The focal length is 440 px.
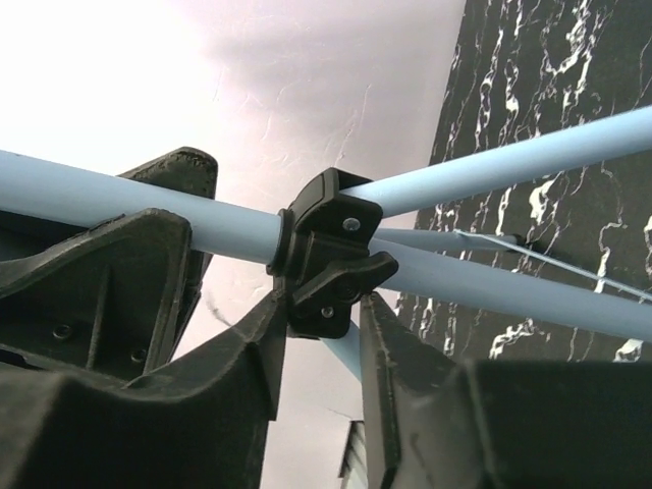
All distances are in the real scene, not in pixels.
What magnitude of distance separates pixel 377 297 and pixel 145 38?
0.592 metres

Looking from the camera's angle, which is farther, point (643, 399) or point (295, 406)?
point (295, 406)

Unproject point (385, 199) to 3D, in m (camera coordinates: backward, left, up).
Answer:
(-0.150, -0.020, 0.015)

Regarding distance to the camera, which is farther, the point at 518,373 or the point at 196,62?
the point at 196,62

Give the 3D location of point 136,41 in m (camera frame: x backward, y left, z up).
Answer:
(-0.586, 0.247, 0.265)

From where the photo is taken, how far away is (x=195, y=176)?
16.4 cm

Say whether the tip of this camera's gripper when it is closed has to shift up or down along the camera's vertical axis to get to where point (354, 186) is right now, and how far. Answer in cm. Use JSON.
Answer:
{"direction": "up", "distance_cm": 3.9}

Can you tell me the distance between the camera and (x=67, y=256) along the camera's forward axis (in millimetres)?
149

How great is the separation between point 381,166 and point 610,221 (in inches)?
15.21

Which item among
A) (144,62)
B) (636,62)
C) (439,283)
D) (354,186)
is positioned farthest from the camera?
(144,62)

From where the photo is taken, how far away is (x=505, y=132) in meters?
0.496

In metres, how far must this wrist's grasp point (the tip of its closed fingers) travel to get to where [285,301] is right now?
0.012

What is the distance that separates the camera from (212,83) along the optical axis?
0.614m

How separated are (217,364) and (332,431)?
68.5 cm

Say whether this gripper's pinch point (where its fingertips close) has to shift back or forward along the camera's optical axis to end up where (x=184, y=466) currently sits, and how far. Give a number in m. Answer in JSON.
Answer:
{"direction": "back", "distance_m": 0.087}

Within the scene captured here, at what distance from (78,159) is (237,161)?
201 mm

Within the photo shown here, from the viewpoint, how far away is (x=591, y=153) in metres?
0.135

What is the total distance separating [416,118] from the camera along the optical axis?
688 millimetres

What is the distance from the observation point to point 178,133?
609mm

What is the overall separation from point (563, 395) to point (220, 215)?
0.446 ft

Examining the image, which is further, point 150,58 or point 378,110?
point 378,110

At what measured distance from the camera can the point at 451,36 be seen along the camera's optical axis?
27.03 inches

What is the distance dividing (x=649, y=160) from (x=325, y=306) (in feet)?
0.997

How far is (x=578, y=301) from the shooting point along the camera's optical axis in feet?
0.631

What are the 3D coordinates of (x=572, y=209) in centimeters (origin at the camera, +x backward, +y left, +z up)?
(-37.8, -21.7, 3.1)

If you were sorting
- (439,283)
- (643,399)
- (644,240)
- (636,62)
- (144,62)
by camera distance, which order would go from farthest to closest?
(144,62) → (636,62) → (644,240) → (439,283) → (643,399)

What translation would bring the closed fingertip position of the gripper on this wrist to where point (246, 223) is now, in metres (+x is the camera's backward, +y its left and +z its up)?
(-0.006, 0.026, 0.026)
